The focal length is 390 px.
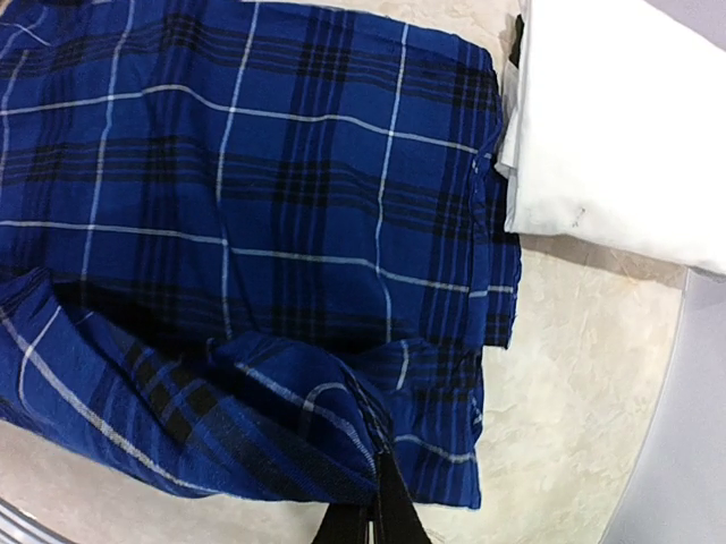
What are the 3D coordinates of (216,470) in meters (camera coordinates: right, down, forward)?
(-0.047, 0.063, 0.105)

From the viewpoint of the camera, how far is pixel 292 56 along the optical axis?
10.64 inches

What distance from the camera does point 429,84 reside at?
281 millimetres

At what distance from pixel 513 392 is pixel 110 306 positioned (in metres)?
0.320

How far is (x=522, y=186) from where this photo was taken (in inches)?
9.43

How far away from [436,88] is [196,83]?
18.5 cm

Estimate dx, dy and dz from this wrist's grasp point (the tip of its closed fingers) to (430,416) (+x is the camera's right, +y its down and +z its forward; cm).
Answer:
(4.0, 3.9, 13.6)

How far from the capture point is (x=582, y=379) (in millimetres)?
299

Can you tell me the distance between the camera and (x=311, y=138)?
0.268 metres

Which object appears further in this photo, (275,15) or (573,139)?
(275,15)

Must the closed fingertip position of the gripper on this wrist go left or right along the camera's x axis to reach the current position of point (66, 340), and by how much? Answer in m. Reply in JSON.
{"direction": "left", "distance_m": 0.145}

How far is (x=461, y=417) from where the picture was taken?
0.742ft

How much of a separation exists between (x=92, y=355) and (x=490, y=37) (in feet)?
1.251

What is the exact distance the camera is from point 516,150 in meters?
0.244

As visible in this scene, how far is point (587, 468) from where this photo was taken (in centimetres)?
29.8

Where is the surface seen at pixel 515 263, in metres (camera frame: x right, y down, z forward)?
(0.117, -0.006, 0.287)

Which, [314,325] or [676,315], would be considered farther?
[676,315]

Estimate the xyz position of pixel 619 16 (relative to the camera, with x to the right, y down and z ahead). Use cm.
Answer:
(19.9, -19.9, 21.1)

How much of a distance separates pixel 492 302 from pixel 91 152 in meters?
0.337

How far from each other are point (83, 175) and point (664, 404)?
1.937 ft

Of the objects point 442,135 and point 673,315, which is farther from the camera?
point 673,315

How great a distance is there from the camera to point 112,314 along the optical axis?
243mm

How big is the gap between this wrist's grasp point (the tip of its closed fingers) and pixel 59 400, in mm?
144

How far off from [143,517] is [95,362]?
204 millimetres

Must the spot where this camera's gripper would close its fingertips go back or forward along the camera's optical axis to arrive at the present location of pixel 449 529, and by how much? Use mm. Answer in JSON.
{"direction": "back", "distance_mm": 35}
